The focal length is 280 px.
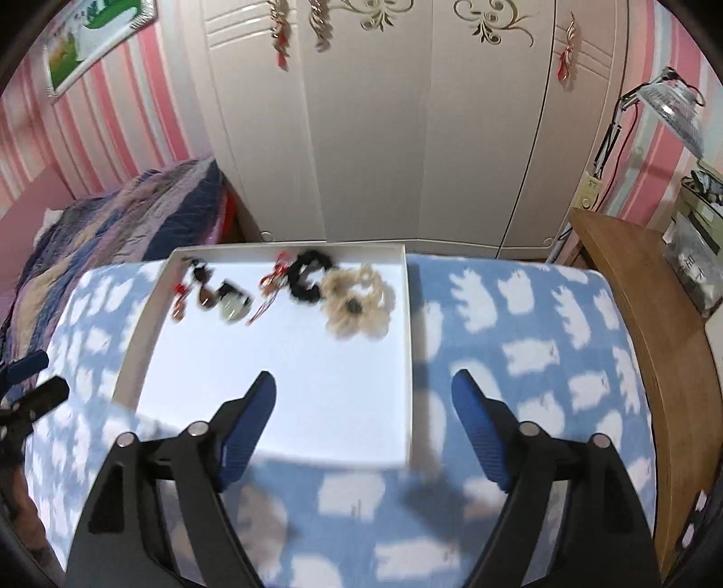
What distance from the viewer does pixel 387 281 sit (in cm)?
33.5

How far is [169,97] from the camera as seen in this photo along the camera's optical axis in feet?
3.415

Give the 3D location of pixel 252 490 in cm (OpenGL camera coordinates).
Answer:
(-10.3, -18.1, -20.0)

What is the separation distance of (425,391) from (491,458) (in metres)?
0.189

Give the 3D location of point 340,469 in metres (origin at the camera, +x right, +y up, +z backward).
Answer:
(-0.019, -0.155, -0.216)

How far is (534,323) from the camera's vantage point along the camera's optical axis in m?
0.289

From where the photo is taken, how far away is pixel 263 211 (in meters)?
1.094

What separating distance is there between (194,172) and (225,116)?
471 mm

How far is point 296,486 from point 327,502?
32mm

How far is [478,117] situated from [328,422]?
0.975m

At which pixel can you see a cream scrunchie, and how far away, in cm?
(356, 300), 29.7 cm

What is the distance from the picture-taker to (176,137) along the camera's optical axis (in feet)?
4.175

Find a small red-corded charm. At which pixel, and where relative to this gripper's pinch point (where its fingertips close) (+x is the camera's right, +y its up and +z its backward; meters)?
(179, 300), offset (-0.250, 0.032, -0.191)

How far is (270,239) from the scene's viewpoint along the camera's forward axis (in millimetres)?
1222

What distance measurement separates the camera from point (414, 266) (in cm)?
35.0

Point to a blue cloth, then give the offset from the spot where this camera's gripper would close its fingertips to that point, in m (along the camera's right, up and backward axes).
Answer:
(542,353), offset (0.206, -0.028, -0.137)

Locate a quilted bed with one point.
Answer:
(113, 212)

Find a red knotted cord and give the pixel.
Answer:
(270, 282)

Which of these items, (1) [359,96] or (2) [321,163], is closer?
(1) [359,96]

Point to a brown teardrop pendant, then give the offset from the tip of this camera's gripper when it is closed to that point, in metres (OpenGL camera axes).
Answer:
[206,296], offset (-0.201, 0.037, -0.188)

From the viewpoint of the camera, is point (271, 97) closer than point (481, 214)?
Yes

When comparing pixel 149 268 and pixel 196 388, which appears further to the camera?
pixel 149 268

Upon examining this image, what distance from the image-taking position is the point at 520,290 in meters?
0.319
